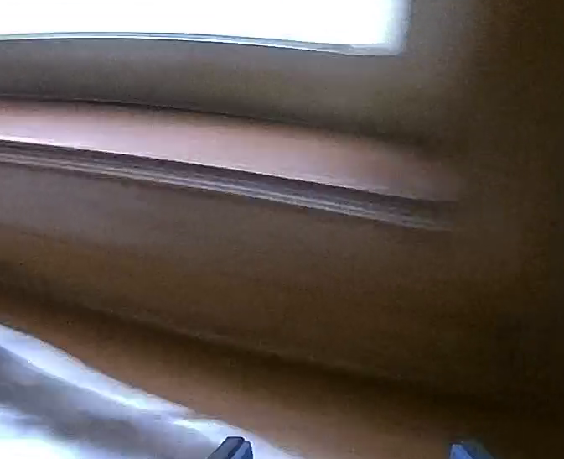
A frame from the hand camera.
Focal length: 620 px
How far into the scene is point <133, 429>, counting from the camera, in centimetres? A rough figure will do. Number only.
26
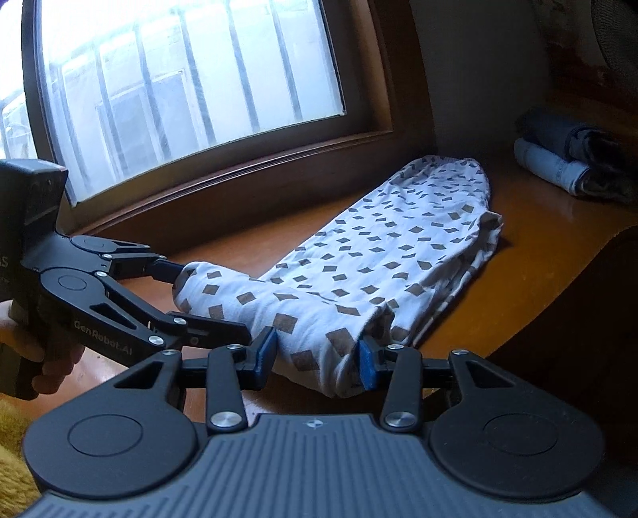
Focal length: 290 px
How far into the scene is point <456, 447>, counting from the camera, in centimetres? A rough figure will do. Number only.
4
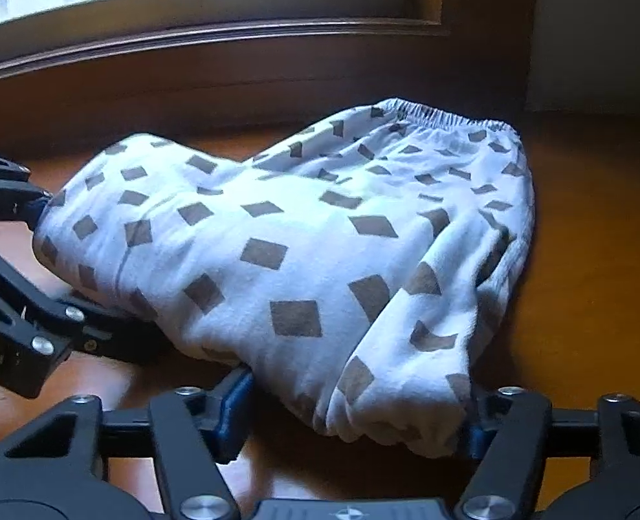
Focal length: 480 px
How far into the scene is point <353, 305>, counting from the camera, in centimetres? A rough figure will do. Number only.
14
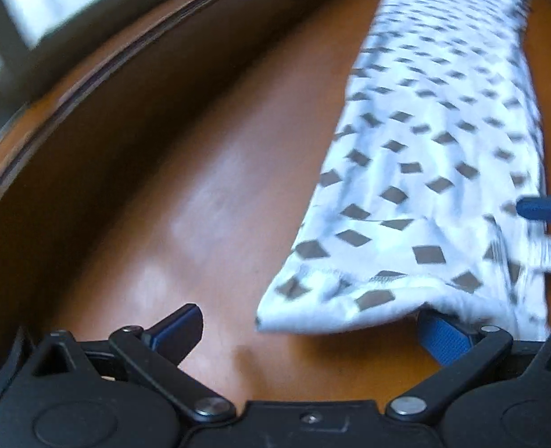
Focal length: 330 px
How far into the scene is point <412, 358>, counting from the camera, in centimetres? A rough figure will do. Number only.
14
